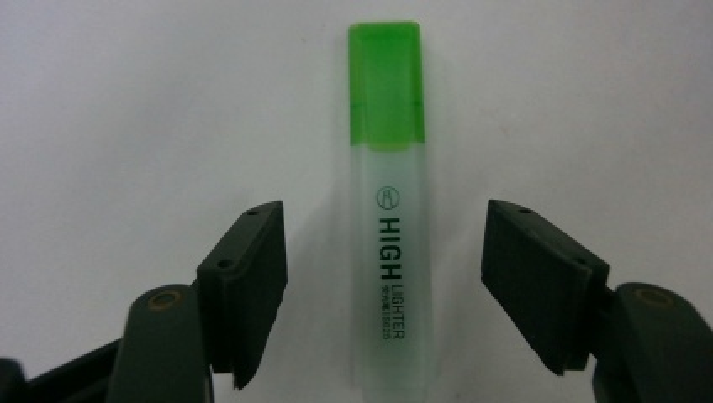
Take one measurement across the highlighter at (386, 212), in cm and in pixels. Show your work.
Actual span: about 2.6 cm
Edge pixels: (354, 213), (425, 211)
Span in the image = sqrt((425 - 354)^2 + (213 - 211)^2) = 71 px
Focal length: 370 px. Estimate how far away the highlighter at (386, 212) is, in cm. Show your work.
Depth = focal length * actual span / span in the image = 370 * 2.6 / 71 = 13.5 cm
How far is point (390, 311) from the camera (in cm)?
12.7
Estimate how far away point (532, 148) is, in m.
0.14
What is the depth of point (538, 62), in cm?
13.8
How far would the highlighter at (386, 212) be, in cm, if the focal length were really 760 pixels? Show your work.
Depth = focal length * actual span / span in the image = 760 * 2.6 / 71 = 27.8 cm
